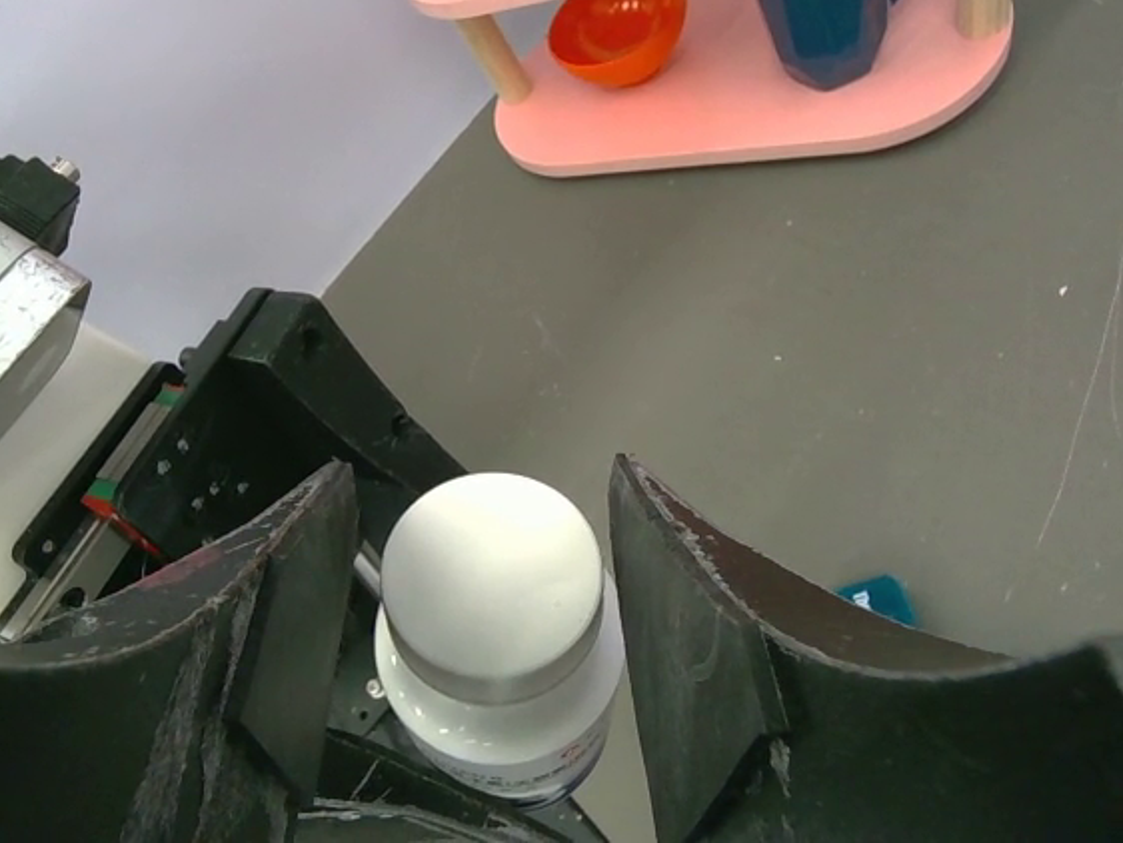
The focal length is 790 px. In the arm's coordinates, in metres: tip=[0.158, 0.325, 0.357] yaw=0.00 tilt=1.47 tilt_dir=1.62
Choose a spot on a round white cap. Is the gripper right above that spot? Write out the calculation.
Round white cap: pixel (492, 578)
Going straight down, the gripper lands at: (483, 476)
Error right in the image ≈ 0.002 m
Error up in the image ≈ -0.021 m
Image right, in the arm's axes = (cos(yaw), sin(yaw)) = (cos(0.00), sin(0.00)) = (1.000, 0.000)
Image up, in the arm's axes = (-sin(yaw), cos(yaw)) = (0.000, 1.000)
Move = error right · image right + error up · image up = 0.002 · (1.000, 0.000) + (-0.021) · (0.000, 1.000) = (0.002, -0.021) m
Goal = tip + move = (0.158, 0.325) + (0.002, -0.021) = (0.160, 0.304) m
Distance to move = √(0.002² + (-0.021)²) = 0.021 m
Lined up (within 0.02 m)? 0.021 ≥ 0.02, so no
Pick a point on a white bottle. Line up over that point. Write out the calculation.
White bottle: pixel (496, 628)
Going straight down, the gripper lands at: (483, 476)
Error right in the image ≈ 0.003 m
Error up in the image ≈ -0.029 m
Image right, in the arm's axes = (cos(yaw), sin(yaw)) = (cos(0.00), sin(0.00)) = (1.000, 0.000)
Image up, in the arm's axes = (-sin(yaw), cos(yaw)) = (0.000, 1.000)
Move = error right · image right + error up · image up = 0.003 · (1.000, 0.000) + (-0.029) · (0.000, 1.000) = (0.003, -0.029) m
Goal = tip + move = (0.158, 0.325) + (0.003, -0.029) = (0.161, 0.296) m
Distance to move = √(0.003² + (-0.029)²) = 0.029 m
Lined up before the move (within 0.02 m)? 0.029 ≥ 0.02, so no
